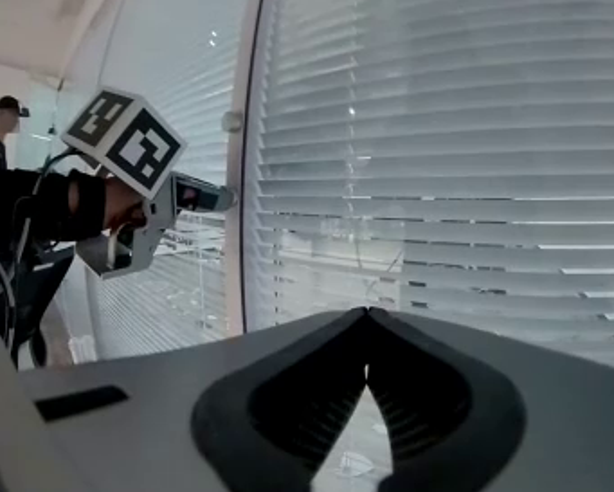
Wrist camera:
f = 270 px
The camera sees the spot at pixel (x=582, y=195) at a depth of 159 mm.
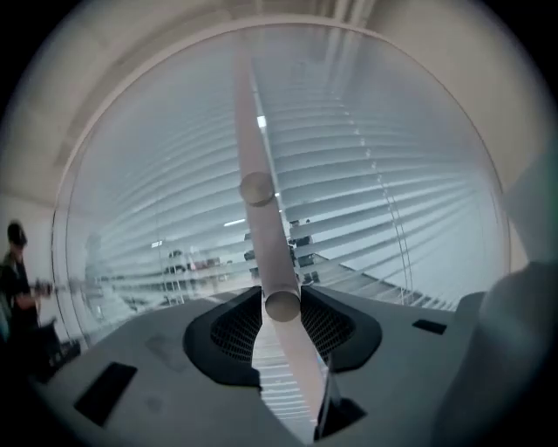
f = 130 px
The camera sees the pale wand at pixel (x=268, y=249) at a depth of 126 mm.
